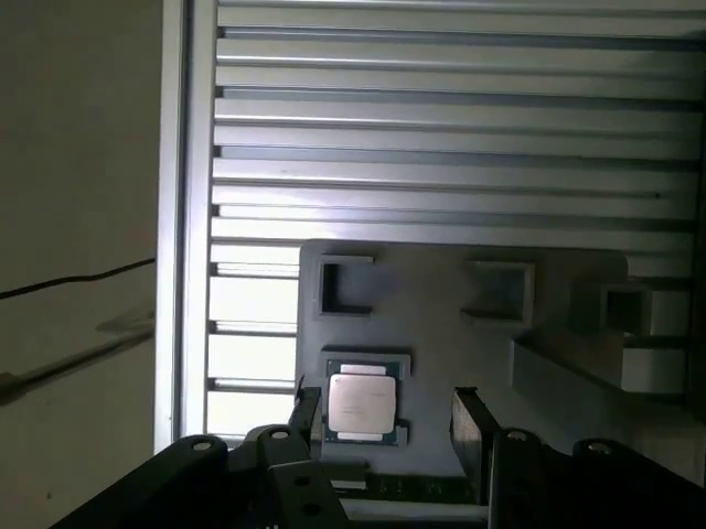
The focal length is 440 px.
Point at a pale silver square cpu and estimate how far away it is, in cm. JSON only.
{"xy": [361, 399], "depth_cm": 27.6}
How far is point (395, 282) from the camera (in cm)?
28.8
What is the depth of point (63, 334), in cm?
115.0
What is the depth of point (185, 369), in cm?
30.1
